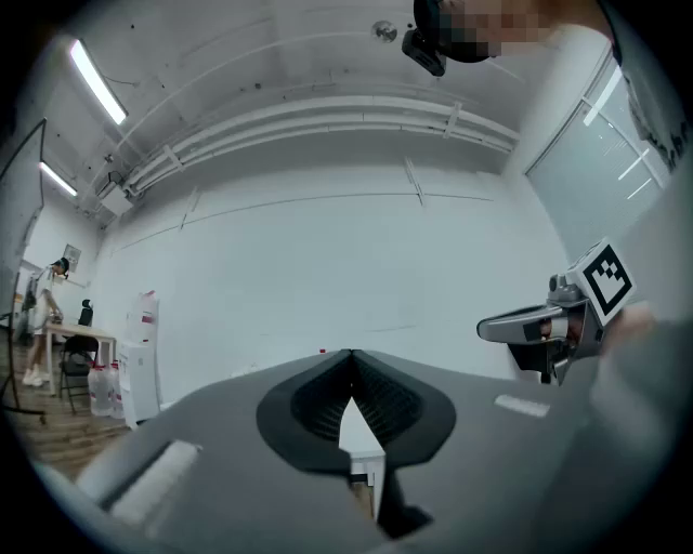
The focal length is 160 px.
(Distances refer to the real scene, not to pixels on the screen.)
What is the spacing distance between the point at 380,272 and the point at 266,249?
0.837m

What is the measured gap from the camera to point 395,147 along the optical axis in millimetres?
1531

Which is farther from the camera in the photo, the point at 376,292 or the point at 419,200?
the point at 419,200

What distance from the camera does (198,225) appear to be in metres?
1.236

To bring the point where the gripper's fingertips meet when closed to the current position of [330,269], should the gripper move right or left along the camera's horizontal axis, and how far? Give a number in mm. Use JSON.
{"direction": "left", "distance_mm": 118}

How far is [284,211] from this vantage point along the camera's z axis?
123.9cm

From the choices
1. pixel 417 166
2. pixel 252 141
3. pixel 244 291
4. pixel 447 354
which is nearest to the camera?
pixel 447 354

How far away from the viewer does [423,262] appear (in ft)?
3.558

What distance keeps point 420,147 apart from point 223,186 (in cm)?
228.3

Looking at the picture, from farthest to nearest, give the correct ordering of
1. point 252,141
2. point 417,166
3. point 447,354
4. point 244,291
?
1. point 417,166
2. point 252,141
3. point 244,291
4. point 447,354

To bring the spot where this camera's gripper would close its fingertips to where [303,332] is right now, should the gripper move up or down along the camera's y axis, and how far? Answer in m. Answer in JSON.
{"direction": "down", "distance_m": 0.301}

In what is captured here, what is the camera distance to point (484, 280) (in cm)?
103.3

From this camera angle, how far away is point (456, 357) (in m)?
0.871

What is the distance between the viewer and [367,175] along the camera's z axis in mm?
1363

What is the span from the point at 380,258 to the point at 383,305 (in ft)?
1.065

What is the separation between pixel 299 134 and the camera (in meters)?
1.169

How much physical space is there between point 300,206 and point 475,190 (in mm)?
1761

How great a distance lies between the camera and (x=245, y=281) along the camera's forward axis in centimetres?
105.6

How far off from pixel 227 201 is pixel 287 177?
0.635 metres

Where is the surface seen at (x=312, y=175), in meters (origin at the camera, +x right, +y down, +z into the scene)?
(-0.327, -0.930, 1.372)

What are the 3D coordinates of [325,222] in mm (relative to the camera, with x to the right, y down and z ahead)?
(-166, -400, 1196)

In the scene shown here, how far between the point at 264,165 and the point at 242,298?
144.1cm

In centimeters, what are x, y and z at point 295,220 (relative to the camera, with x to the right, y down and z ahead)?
(-40.9, -43.0, 120.8)

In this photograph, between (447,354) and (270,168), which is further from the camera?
(270,168)

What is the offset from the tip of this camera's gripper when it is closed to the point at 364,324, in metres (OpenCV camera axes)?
(0.095, 0.245, 0.852)

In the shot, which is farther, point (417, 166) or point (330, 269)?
point (417, 166)

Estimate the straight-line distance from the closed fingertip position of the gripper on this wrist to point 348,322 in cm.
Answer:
88.9
